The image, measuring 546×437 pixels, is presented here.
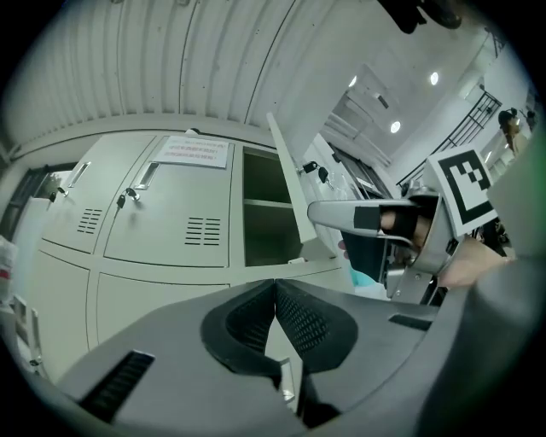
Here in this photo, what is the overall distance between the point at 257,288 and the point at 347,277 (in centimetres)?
34.6

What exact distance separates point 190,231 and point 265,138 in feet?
4.787

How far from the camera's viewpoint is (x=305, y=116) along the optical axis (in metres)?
1.091

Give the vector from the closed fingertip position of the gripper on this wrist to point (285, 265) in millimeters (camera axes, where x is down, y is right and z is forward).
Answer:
(55, 20, 167)

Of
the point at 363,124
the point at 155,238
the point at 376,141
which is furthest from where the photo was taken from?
the point at 376,141

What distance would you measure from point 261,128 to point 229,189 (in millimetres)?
1471

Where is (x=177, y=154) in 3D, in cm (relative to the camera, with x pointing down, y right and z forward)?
(-19.3, -29.4, 32.4)

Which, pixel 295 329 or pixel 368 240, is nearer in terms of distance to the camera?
pixel 295 329

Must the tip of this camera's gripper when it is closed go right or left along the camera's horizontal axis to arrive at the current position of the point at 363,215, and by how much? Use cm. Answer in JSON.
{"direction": "right", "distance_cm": 7.3}

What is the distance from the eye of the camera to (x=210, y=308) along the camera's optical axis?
0.189ft

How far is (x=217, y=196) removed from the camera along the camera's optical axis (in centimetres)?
30.3

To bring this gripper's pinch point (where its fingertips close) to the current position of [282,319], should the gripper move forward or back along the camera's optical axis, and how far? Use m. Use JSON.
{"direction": "back", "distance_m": 0.020}

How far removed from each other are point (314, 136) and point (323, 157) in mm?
741

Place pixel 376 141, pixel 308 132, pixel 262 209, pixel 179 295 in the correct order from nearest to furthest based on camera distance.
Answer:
pixel 179 295 → pixel 262 209 → pixel 308 132 → pixel 376 141

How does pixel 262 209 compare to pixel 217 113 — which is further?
pixel 217 113

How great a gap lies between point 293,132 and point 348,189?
3.189ft

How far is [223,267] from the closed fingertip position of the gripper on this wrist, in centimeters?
16.4

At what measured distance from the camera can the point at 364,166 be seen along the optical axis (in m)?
4.281

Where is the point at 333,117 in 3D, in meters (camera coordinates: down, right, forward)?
(-2.931, 1.808, 3.051)

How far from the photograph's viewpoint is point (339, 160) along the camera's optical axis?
2.059m

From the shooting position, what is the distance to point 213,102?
103.3 cm

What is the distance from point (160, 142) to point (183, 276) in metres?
0.446

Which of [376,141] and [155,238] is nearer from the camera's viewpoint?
[155,238]

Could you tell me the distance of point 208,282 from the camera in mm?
204

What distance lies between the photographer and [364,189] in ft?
8.435

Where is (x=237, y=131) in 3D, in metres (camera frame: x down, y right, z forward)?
(-0.923, -0.384, 1.236)

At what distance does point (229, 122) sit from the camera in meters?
1.231
